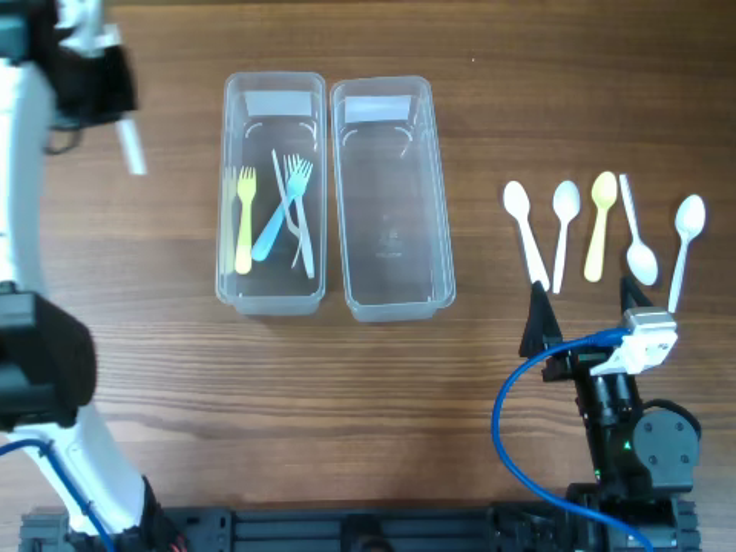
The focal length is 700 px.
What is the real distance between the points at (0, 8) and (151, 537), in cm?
50.1
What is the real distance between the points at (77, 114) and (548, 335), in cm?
50.6
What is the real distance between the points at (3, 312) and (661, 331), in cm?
59.2
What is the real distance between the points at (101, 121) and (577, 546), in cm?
64.7
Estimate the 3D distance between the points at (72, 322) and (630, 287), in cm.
55.1
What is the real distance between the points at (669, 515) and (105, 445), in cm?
51.6
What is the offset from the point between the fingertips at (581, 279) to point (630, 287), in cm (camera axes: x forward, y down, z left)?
-0.8, 0.8, -4.9
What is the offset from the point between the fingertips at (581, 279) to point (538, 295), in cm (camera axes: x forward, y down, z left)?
-2.1, 1.6, 5.2
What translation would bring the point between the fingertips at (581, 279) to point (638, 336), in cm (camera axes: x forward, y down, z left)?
-1.2, 5.9, -5.5
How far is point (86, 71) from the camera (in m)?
0.65
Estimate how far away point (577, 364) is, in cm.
67.5
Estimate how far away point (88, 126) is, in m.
0.72
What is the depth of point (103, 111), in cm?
69.0
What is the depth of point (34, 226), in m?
0.51
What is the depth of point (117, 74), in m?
0.69
